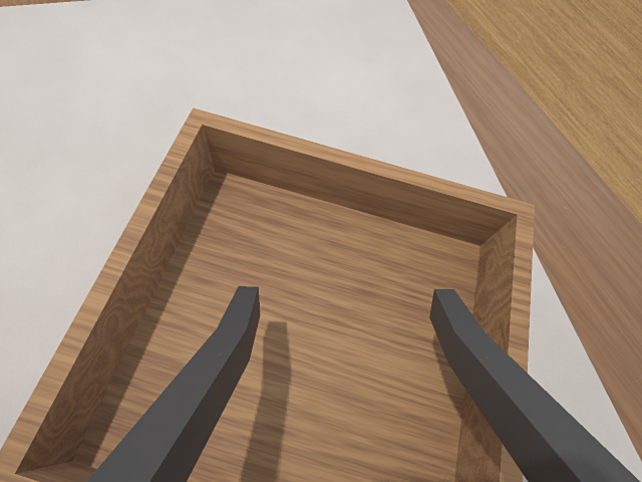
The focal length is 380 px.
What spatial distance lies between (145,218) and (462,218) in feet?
0.460

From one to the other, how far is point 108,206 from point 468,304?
7.31 inches

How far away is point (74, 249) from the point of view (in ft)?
0.602

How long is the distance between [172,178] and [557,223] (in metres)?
0.203

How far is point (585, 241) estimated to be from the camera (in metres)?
0.213

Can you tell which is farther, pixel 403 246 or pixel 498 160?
pixel 498 160

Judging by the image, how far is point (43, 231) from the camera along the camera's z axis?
0.609ft

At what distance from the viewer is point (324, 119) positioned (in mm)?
229

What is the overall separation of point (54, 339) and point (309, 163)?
136 mm

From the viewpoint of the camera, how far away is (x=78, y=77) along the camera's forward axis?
226mm

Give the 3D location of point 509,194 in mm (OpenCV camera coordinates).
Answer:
(108, -27, 221)

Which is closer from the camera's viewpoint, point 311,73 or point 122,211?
point 122,211

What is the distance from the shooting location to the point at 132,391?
15.8 centimetres

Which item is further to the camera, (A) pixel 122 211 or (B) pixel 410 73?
(B) pixel 410 73

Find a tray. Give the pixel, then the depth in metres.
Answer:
(321, 325), 0.176 metres

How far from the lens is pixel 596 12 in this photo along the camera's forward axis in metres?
1.805

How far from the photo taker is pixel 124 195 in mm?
197

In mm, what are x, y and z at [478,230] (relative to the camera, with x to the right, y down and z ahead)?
(77, -5, 188)
